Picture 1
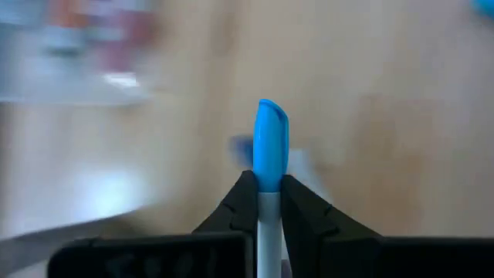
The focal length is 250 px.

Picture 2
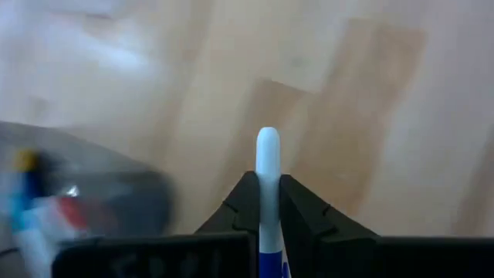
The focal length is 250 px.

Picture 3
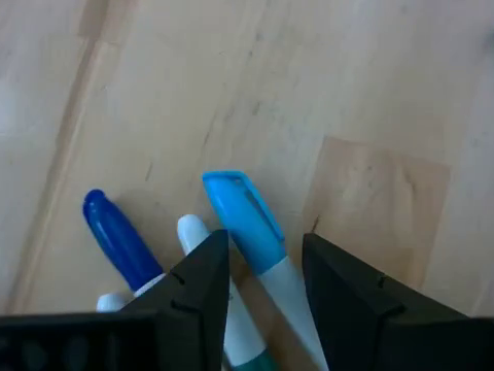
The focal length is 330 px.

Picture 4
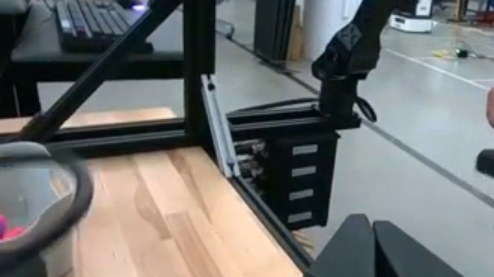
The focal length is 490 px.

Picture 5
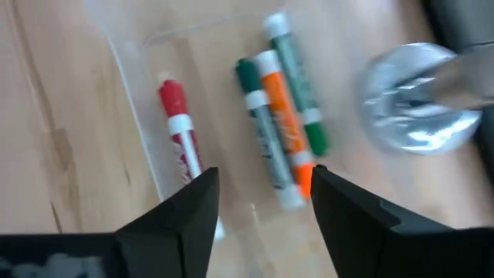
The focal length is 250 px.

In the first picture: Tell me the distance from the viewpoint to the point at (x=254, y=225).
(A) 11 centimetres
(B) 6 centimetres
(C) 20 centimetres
B
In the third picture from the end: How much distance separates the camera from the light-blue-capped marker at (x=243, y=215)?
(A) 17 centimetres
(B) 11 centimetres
B
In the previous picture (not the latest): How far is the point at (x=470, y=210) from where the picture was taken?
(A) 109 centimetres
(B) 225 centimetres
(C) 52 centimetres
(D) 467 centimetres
B
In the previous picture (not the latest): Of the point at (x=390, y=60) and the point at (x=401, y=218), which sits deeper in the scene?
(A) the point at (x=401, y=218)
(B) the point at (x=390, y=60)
B
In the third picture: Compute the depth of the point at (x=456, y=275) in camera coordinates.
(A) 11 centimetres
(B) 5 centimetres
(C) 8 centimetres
A
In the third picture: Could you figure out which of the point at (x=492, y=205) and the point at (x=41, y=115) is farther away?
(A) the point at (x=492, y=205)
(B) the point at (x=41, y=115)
B
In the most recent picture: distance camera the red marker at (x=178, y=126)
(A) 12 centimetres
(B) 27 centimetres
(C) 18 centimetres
C
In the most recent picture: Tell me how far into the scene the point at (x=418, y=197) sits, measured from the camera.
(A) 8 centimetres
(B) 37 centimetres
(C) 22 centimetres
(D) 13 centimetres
C
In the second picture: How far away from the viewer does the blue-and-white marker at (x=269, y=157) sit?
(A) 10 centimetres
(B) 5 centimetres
A
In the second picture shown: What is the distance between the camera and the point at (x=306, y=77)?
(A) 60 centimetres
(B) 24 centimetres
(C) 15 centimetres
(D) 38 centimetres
C
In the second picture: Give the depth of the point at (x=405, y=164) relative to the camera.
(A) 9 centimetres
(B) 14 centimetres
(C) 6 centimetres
B
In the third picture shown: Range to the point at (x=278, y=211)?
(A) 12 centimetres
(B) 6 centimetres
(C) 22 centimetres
A
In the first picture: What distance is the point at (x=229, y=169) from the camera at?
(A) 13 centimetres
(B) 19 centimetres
B
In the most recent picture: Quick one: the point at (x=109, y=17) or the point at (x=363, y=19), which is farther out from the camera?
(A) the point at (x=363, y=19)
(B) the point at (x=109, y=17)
A
